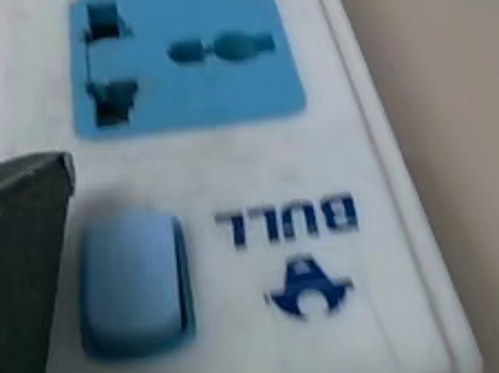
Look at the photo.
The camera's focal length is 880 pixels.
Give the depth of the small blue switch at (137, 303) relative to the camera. 3.8 in
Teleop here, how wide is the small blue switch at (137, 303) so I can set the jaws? 0.5 in
